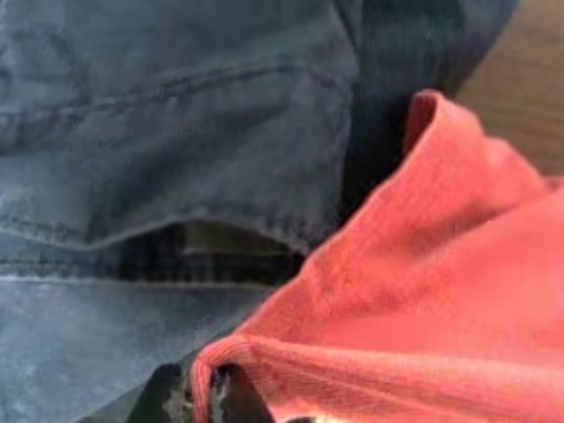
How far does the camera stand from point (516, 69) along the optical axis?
25.0 cm

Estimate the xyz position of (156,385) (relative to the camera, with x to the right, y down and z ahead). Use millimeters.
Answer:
(-16, 22, 84)

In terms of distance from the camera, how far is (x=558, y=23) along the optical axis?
250mm

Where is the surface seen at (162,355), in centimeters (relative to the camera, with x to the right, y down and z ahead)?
(-2.6, 3.0, 14.0)

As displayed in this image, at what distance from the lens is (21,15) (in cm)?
14.6

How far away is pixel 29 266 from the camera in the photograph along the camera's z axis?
132 millimetres

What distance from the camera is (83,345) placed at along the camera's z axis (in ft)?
0.453

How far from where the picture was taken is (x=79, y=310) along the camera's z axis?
0.137 m

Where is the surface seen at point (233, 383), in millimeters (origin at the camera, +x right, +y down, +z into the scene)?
(-7, 22, 86)

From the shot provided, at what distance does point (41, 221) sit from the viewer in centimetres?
12.7

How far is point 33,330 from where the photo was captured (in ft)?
0.450

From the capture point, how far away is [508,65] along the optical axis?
25.0cm
